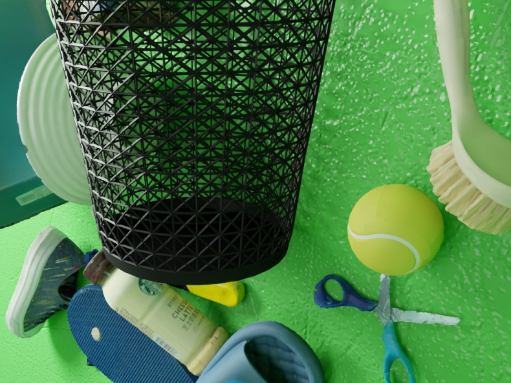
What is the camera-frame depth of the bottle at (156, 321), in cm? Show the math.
Edge pixels: (90, 258), (214, 356)
Actual size across the view ≈ 16.4 cm
Size in the image = √((214 − 90)² + (356 − 258)²) = 158 px
Focal length ≈ 590 px
Distance = focal length × actual size ÷ size in the image = 590 × 16.4 ÷ 158 = 61.2 cm
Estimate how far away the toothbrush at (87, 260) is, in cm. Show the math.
Edge pixels: (92, 249), (87, 365)
Actual size across the view ≈ 16.1 cm
Size in the image = √((92 − 87)² + (365 − 249)²) = 116 px
Distance = focal length × actual size ÷ size in the image = 590 × 16.1 ÷ 116 = 81.9 cm
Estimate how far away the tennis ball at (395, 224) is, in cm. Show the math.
Edge pixels: (347, 229), (444, 229)
Actual size across the view ≈ 6.9 cm
Size in the image = 444 − 347 = 97 px
Distance = focal length × actual size ÷ size in the image = 590 × 6.9 ÷ 97 = 42.0 cm
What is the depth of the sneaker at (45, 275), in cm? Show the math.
Edge pixels: (59, 229), (22, 338)
Actual size across the view ≈ 16.8 cm
Size in the image = √((59 − 22)² + (338 − 229)²) = 115 px
Distance = focal length × actual size ÷ size in the image = 590 × 16.8 ÷ 115 = 86.2 cm
